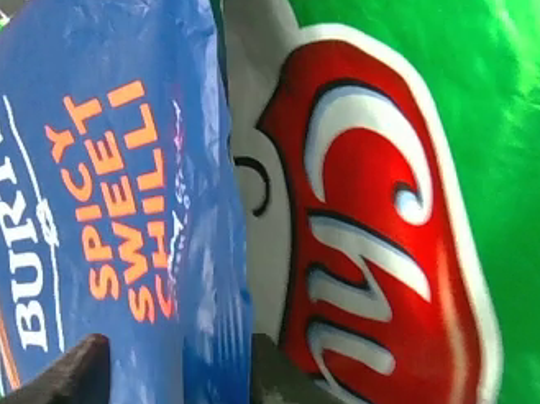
Query: Splitting the image with a vertical line between the green packet @ (481, 63) and the dark blue packet @ (102, 219), is the green packet @ (481, 63) in the right or left part?
Result: Right
Query: After a 180-degree roll of the camera about its lens axis, is the dark blue packet @ (102, 219) pictured to the right or left of the green packet @ (481, 63)?
Result: Right
Query: After mirroring the image top-to-bottom, which would appear higher, the green packet @ (481, 63) or the dark blue packet @ (102, 219)?
Result: The dark blue packet
Query: If the green packet @ (481, 63) were picked up and set down right beside the dark blue packet @ (102, 219), would it have moved mostly toward the camera or away from the camera?
Result: Away from the camera
